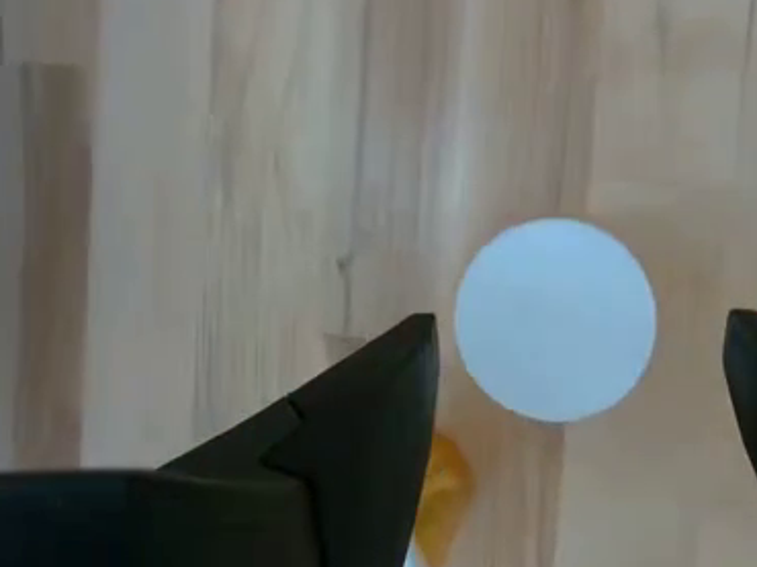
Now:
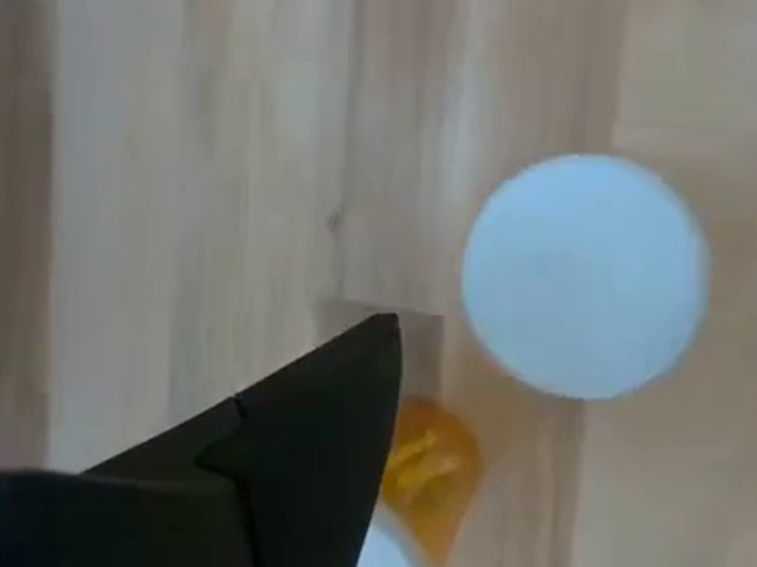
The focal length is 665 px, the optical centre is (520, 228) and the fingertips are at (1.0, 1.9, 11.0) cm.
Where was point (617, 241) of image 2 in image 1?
[583, 291]
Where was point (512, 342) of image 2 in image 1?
[497, 376]
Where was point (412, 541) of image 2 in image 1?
[416, 549]
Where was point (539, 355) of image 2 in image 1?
[518, 386]
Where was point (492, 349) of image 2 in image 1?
[479, 381]
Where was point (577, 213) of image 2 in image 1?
[551, 269]
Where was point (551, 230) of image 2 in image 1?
[529, 282]
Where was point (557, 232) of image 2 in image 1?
[534, 284]
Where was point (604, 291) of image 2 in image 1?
[573, 332]
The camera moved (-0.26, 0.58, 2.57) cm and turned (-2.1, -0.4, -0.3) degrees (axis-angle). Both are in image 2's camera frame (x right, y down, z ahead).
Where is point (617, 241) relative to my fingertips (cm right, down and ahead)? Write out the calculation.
In image 1: (583, 291)
Lens distortion: small
Without the rotation = (583, 291) rotated by (2.1, 0.4, 0.3) degrees = (587, 267)
Shift in x = 587 - 617 = -30 px
Pixels from centre = 587 - 520 = 67 px
Depth = (focal length * move right - pixels from centre * move ahead) / shift = (665 * (-0.26) - 67 * 2.57) / (-30) = (-172.9 - 172.19) / (-30) = -345.09 / (-30) = 11.5 cm
Right of the camera = (x - centre x) * depth / focal length = (617 - 520) * 11.5 / 665 = 1.7 cm
Down from the camera = (y - centre y) * depth / focal length = (241 - 228) * 11.5 / 665 = 0.2 cm
From the fingertips = (right, down, depth) - fingertips = (1.7, 0.2, 11.5) - (1.0, 1.9, 11.0) = (0.7, -1.7, 0.5) cm
Would closing now pinch that exact spot? maybe
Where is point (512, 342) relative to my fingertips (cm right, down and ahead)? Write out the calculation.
In image 1: (497, 376)
Lens distortion: small
Without the rotation = (497, 376) rotated by (2.1, 0.4, 0.3) degrees = (501, 350)
Shift in x = 501 - 512 = -11 px
Pixels from centre = 501 - 520 = -19 px
Depth = (focal length * move right - pixels from centre * move ahead) / shift = (665 * (-0.26) - (-19) * 2.57) / (-11) = (-172.9 - (-48.83)) / (-11) = -124.07 / (-11) = 11.3 cm
Right of the camera = (x - centre x) * depth / focal length = (512 - 520) * 11.3 / 665 = -0.1 cm
Down from the camera = (y - centre y) * depth / focal length = (342 - 228) * 11.3 / 665 = 1.9 cm
From the fingertips = (right, down, depth) - fingertips = (-0.1, 1.9, 11.3) - (1.0, 1.9, 11.0) = (-1.1, 0.0, 0.3) cm
Would closing now pinch that exact spot? yes
